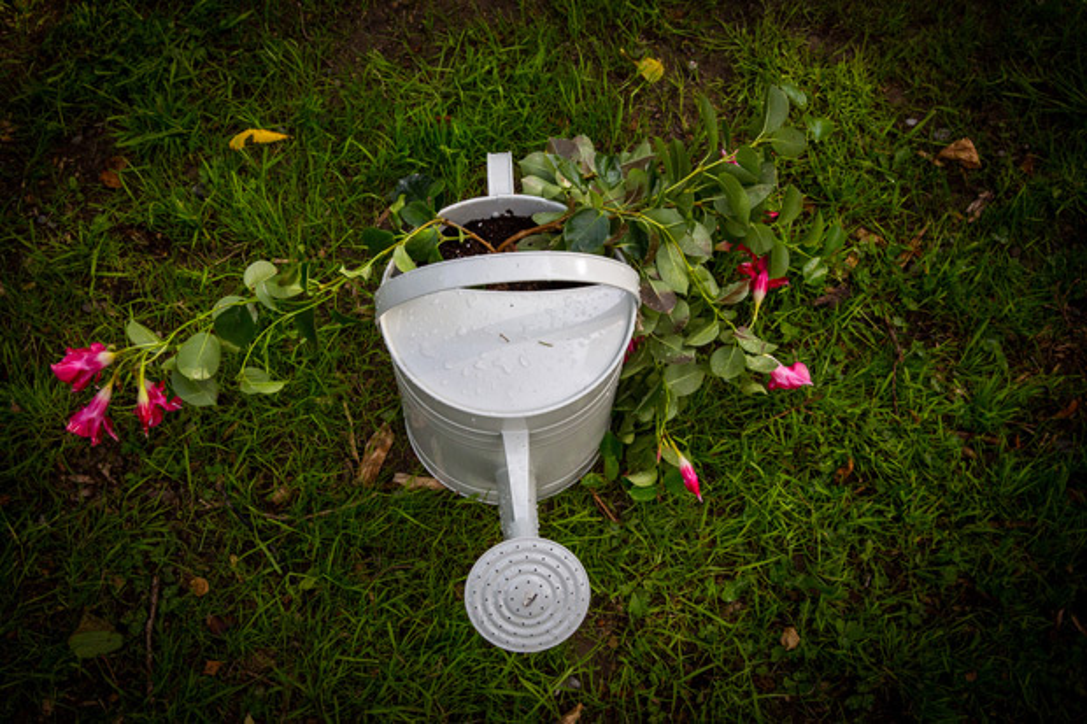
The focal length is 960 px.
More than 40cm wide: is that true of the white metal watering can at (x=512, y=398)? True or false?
false

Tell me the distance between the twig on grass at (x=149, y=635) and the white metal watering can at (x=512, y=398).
I get 0.470m.

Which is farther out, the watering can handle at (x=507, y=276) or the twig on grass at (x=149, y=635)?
The twig on grass is the farther one.

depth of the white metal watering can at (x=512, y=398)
0.742m or so.

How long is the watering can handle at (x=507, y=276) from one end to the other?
around 0.180m

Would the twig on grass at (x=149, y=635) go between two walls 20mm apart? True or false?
true

